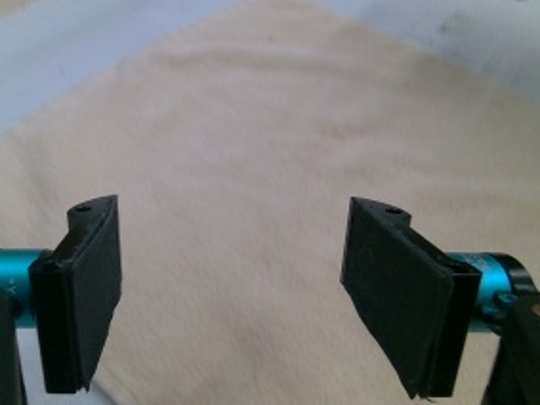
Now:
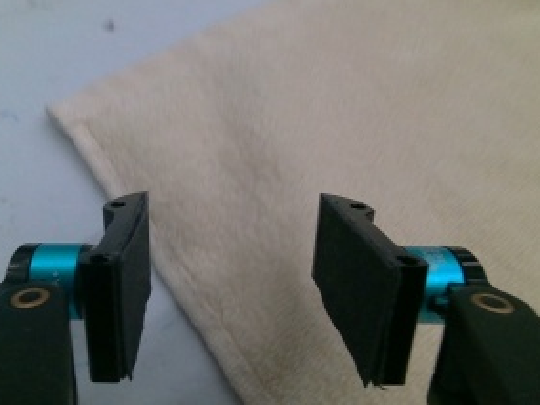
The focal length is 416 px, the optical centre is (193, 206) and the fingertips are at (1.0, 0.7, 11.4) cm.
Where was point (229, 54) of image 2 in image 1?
[34, 132]
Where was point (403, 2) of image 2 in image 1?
[152, 77]
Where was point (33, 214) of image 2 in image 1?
out of view
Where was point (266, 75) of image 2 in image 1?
[57, 141]
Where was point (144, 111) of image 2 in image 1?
out of view
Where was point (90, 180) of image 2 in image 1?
out of view
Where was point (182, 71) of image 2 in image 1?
[4, 148]
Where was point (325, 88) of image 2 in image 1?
[95, 143]
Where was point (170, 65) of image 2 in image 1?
out of view
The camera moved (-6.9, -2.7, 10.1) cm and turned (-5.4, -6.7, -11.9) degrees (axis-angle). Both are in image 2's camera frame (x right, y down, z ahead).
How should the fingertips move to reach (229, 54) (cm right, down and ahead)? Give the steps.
In image 1: (34, 132)
Lens distortion: small
Corrected for the turn = (34, 132) rotated by (5.4, 6.7, 11.9) degrees = (106, 68)
Parallax in x = 106 - 229 = -123 px
Pixels from centre = 106 - 193 = -87 px
Depth = (focal length × move right - pixels from centre × move ahead) / parallax = (416 × (-6.9) - (-87) × 10.1) / (-123) = (-2870.4 - (-878.7)) / (-123) = -1991.7 / (-123) = 16.2 cm
Right of the camera = (x - centre x) × depth / focal length = (229 - 193) × 16.2 / 416 = 1.4 cm
Down from the camera = (y - centre y) × depth / focal length = (54 - 206) × 16.2 / 416 = -5.9 cm
From the fingertips = (right, down, depth) - fingertips = (1.4, -5.9, 16.2) - (1.0, 0.7, 11.4) = (0.4, -6.6, 4.8) cm
Is that point where the fingertips would close? no
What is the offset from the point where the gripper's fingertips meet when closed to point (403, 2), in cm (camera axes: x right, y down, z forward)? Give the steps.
In image 1: (152, 77)
Lens distortion: small
Corrected for the turn = (152, 77) rotated by (5.4, 6.7, 11.9) degrees = (232, 32)
Parallax in x = 232 - 403 = -171 px
Pixels from centre = 232 - 193 = 39 px
Depth = (focal length × move right - pixels from centre × move ahead) / parallax = (416 × (-6.9) - 39 × 10.1) / (-171) = (-2870.4 - 393.9) / (-171) = -3264.3 / (-171) = 19.1 cm
Right of the camera ≈ 9.8 cm
Down from the camera ≈ -9.5 cm
From the fingertips = (right, down, depth) - fingertips = (9.8, -9.5, 19.1) - (1.0, 0.7, 11.4) = (8.8, -10.2, 7.7) cm
Is that point where the fingertips would close? no
